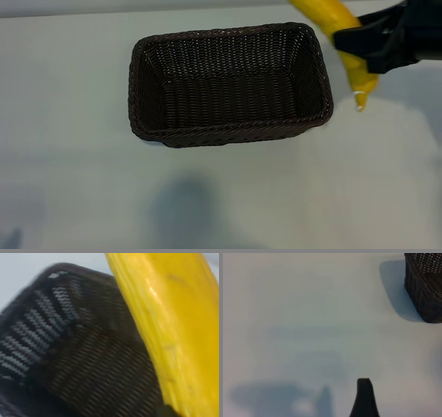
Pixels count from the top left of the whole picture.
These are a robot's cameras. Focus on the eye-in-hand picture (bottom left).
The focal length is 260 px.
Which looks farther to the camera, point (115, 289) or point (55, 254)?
point (55, 254)

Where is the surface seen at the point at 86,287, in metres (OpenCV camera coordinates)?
(-0.041, -0.086, 0.467)

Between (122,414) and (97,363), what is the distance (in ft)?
0.366

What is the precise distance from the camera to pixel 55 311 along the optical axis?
514 mm

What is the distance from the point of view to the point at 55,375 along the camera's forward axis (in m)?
0.484

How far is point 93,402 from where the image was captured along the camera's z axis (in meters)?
0.438

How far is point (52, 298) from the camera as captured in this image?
50.0 centimetres

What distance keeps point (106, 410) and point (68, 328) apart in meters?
0.207

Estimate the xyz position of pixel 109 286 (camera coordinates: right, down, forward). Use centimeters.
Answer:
(0.0, -8.0, 42.5)

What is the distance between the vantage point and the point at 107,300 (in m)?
0.451

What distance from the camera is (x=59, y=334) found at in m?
0.540

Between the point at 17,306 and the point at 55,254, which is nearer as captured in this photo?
the point at 17,306

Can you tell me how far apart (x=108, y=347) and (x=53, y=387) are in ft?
0.427

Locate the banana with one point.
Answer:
(179,340)

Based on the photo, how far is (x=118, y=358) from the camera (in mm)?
484

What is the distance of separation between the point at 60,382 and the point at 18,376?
83 mm

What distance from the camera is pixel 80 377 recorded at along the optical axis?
0.472 meters
